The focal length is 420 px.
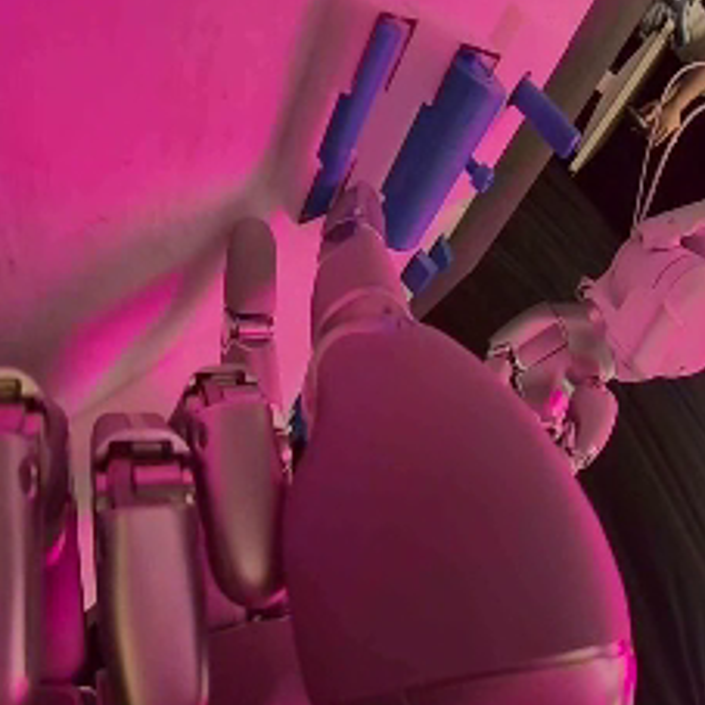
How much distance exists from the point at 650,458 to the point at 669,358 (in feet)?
4.946

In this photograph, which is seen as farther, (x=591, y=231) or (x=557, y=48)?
(x=591, y=231)

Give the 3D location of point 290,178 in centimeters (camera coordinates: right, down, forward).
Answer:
(-1.7, -4.0, 11.6)

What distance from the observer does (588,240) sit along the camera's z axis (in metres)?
1.916

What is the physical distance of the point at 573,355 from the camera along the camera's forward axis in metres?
0.336

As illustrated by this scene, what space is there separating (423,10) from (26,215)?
0.120m

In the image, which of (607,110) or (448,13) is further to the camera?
(607,110)

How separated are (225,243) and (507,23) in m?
0.151

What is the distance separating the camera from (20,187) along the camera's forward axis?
5.7 centimetres

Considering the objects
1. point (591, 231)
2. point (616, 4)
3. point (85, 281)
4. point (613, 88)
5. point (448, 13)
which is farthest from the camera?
point (591, 231)

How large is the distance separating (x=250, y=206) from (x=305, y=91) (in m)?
0.032

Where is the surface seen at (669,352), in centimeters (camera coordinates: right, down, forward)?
(25.5, -0.2, 28.5)

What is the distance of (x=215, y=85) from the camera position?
0.262ft

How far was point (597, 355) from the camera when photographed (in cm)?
32.4

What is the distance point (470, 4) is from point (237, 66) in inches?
3.95

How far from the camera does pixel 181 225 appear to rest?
0.325ft

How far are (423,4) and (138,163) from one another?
0.095 m

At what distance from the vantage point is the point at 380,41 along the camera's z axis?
8.9 cm

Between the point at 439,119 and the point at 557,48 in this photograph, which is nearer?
the point at 439,119

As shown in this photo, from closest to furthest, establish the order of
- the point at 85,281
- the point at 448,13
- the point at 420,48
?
the point at 85,281
the point at 420,48
the point at 448,13

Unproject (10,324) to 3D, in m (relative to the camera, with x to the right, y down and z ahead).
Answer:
(-0.073, -0.006, 0.071)

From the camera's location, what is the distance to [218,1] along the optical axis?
0.067 meters

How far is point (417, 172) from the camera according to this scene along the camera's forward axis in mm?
133
